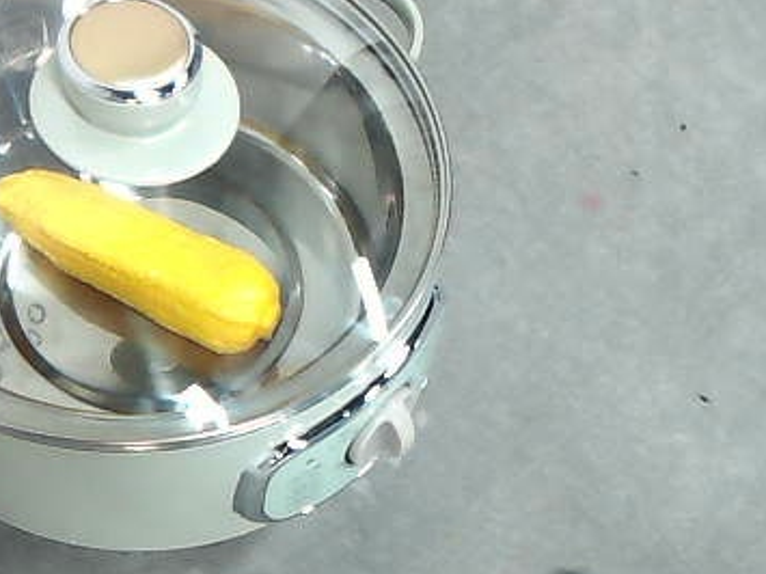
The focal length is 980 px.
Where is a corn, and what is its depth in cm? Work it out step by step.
Pixel: (141, 257)
Edges: (116, 298), (155, 211)
Size in pixels = √((155 - 116)² + (298 - 211)²) = 95 px
Actual size ≈ 4.0 cm
Depth = focal length × actual size / size in pixels = 980 × 4.0 / 95 = 41.3 cm
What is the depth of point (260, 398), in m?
0.346
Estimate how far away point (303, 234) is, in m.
0.475
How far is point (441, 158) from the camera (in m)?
0.394
